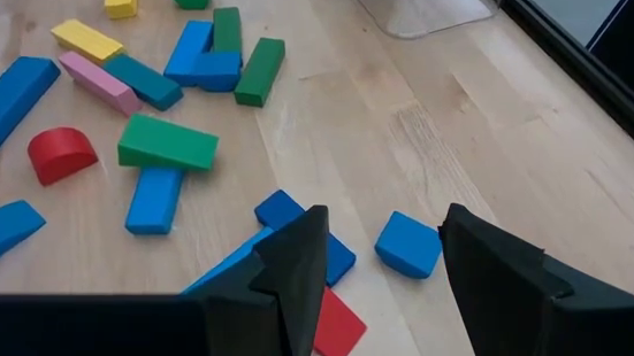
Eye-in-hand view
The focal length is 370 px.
Not the length, the width: how wide is the small blue block @ x=407, y=245? Use cm. Reply in plain English. It may not be in the frame, in which case answer "not visible".

Best guess: 4 cm.

